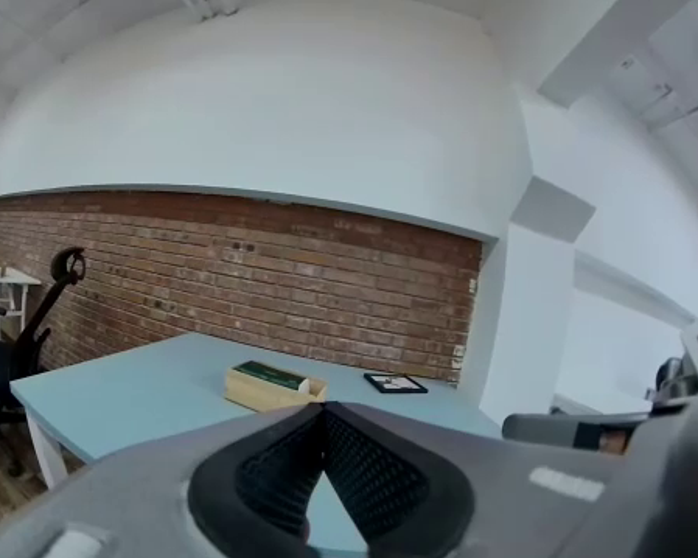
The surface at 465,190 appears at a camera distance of ninety-six centimetres.
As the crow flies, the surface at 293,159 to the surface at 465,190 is seventy-five centimetres.
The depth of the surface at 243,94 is ninety-three centimetres.
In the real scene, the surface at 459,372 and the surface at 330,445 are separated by one hundred sixteen centimetres, point to point.
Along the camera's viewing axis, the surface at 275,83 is ninety-four centimetres out.
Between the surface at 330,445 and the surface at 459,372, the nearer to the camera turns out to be the surface at 330,445.
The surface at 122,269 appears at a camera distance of ninety-seven centimetres.
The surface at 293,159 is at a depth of ninety-two centimetres.
